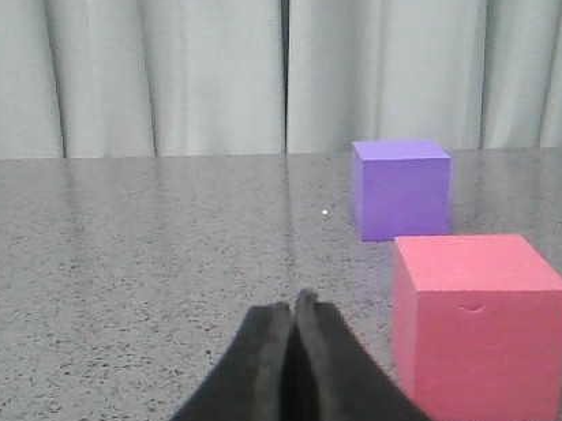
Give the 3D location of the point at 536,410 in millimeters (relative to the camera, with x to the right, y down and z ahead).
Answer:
(104, 81, 274)

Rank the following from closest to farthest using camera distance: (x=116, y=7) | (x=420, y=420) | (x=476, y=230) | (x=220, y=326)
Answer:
(x=420, y=420)
(x=220, y=326)
(x=476, y=230)
(x=116, y=7)

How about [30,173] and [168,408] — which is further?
[30,173]

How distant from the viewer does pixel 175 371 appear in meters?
0.32

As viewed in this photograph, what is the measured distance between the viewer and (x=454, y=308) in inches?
10.26

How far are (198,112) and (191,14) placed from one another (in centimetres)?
10.3

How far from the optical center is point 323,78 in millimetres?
709

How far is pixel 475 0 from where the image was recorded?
0.67 meters

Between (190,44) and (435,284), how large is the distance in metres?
0.51

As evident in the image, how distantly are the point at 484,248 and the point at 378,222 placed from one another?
0.567 feet

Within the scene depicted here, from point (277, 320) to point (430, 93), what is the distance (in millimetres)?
637

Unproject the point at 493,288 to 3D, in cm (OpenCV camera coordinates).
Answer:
(8.2, 3.0, 25.9)

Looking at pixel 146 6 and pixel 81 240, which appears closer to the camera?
pixel 81 240

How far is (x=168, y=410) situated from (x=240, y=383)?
21.5cm

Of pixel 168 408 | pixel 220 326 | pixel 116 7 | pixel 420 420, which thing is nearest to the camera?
pixel 420 420

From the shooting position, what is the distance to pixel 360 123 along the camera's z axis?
0.74 m

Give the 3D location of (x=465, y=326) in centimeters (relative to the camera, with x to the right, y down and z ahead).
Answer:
(7.2, 4.5, 26.3)

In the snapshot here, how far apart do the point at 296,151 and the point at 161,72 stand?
0.551 feet

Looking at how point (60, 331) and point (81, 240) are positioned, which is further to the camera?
point (81, 240)

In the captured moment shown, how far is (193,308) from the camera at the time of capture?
38.3cm

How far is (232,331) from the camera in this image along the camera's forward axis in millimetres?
357

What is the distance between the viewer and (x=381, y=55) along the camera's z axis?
0.71 m

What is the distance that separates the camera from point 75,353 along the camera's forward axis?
33.9 centimetres
